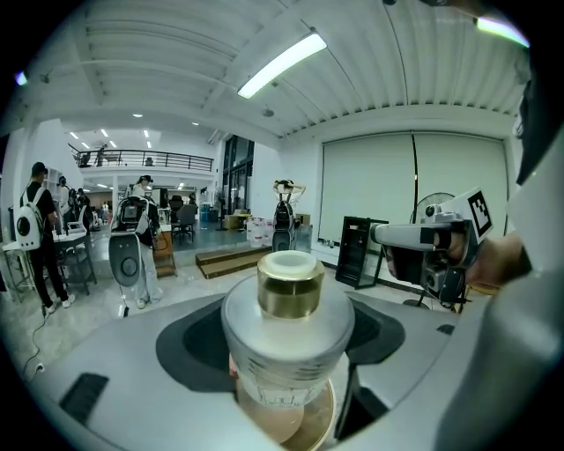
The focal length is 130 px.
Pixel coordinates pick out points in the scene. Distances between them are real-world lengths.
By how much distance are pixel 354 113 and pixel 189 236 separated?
15.030 ft

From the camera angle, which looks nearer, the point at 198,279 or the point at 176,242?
the point at 198,279

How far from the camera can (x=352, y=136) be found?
6.902 ft

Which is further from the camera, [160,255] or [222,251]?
[222,251]

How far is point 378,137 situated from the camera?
5.999 feet

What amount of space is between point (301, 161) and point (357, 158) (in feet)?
3.937

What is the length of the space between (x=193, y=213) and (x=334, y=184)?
3005 mm

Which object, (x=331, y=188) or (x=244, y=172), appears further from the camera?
(x=244, y=172)

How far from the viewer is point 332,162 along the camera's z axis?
8.313ft

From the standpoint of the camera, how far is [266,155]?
3.669 metres

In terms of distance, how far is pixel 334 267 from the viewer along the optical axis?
244.8 cm

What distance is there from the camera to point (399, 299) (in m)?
1.405

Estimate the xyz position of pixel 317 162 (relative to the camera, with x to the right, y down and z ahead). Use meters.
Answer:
(0.715, -1.345, 2.591)

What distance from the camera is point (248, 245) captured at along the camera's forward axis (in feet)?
9.816

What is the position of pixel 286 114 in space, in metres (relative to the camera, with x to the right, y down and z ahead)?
(0.064, -2.142, 2.117)

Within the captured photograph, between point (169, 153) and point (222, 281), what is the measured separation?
6.661 metres

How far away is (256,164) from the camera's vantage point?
13.246 feet
